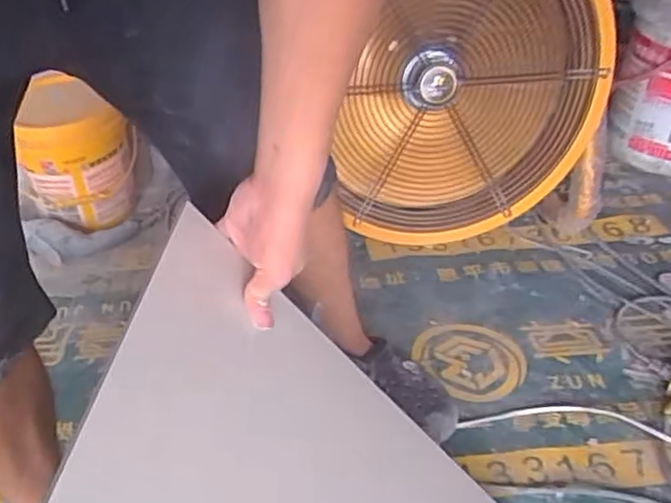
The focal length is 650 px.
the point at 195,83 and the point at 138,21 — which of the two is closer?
the point at 138,21

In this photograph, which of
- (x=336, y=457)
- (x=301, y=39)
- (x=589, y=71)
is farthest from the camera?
(x=589, y=71)

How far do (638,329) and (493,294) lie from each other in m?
0.219

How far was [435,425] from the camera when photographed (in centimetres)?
88.5

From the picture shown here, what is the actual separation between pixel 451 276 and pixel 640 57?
55.5cm

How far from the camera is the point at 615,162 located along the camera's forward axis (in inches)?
56.16

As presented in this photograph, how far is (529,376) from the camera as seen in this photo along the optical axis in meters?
1.016

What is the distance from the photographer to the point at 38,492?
636 millimetres

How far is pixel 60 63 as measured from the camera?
0.506 metres

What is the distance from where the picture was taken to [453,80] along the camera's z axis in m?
1.063

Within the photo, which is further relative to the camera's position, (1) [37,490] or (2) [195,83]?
(1) [37,490]

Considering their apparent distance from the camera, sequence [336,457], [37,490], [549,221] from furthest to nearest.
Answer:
[549,221], [336,457], [37,490]

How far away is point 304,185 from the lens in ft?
1.648

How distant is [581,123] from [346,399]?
0.626 meters

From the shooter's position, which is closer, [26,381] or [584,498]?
[26,381]

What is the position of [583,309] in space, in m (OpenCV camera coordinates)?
(0.394, 0.099, 1.124)

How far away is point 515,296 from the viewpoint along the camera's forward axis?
1148 millimetres

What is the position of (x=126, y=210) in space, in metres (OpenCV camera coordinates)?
(-0.436, -0.084, 1.305)

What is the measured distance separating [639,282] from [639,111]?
382 millimetres

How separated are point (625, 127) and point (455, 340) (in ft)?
2.051

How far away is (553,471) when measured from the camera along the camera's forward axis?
90.2 cm

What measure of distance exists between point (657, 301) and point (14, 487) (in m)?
0.999

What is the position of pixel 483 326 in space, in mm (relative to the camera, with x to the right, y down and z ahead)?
(234, 127, 1104)
